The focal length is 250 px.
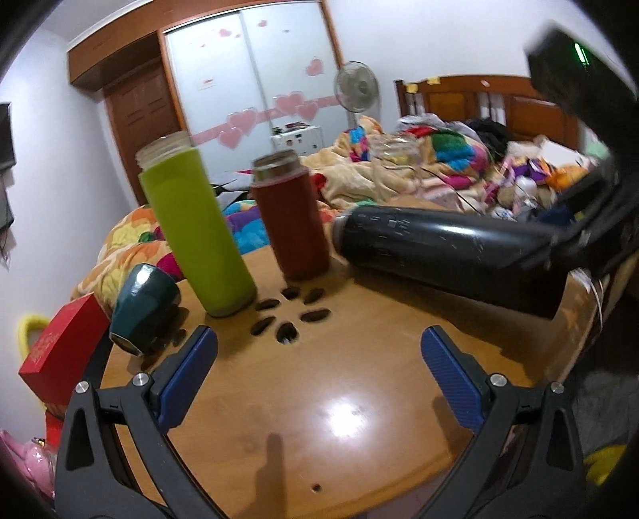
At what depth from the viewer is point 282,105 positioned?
187.0cm

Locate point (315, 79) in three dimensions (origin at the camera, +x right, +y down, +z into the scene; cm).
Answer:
(-4.1, -165.0, 183.4)

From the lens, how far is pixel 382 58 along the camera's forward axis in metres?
1.36

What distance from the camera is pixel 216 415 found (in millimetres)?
139

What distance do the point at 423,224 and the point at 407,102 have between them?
1.69m

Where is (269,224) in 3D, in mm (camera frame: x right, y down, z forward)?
(-48, -32, 231)

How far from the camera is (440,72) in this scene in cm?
101.2

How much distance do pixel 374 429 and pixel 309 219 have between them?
0.19 m

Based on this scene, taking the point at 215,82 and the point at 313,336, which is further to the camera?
the point at 215,82

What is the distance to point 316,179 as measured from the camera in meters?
0.67

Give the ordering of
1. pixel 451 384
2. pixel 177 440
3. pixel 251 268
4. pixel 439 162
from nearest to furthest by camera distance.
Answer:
pixel 451 384
pixel 177 440
pixel 251 268
pixel 439 162

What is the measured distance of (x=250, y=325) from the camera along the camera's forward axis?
220mm

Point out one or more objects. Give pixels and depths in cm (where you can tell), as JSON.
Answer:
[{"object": "green cup", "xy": [196, 232], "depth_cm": 19.4}, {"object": "red-brown cup", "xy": [292, 224], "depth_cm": 22.8}, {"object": "red box", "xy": [60, 359]}, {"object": "table", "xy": [288, 311], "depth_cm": 22.4}, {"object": "tilted dark teal cup", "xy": [143, 308], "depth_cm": 20.2}]

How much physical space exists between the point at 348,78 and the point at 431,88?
2.122 ft

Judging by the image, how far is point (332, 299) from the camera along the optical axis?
224mm

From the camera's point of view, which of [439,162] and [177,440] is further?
[439,162]

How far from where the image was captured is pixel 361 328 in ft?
0.61

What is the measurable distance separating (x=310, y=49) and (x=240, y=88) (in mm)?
759
